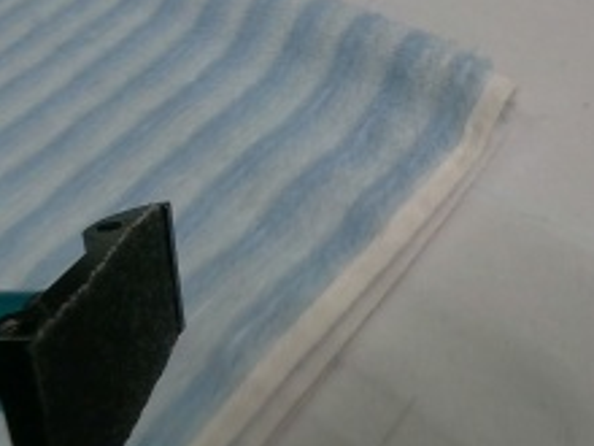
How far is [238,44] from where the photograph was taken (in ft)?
0.67

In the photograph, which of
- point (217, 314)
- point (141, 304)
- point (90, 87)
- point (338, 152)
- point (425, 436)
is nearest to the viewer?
point (141, 304)

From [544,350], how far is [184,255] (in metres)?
0.09

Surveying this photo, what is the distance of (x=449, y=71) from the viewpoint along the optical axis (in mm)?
173

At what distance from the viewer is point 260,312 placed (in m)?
0.14

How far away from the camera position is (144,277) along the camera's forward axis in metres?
0.09

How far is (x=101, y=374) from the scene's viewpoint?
7.9cm

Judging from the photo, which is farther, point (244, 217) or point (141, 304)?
point (244, 217)

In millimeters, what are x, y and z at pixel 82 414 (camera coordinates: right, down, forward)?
(-26, 23, 74)

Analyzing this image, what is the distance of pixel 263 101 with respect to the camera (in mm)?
185

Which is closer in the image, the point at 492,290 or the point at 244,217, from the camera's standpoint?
the point at 492,290

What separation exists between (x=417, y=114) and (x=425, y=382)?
80 millimetres

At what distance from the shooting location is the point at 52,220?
0.571 ft

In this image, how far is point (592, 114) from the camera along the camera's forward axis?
162mm

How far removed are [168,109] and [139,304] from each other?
0.372ft

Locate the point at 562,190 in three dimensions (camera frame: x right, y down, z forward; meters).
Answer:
(0.071, -0.009, 0.150)

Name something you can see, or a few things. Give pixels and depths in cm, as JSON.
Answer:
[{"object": "white hem", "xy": [376, 279], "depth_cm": 14.6}]

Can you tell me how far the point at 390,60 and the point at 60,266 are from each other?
0.11 metres
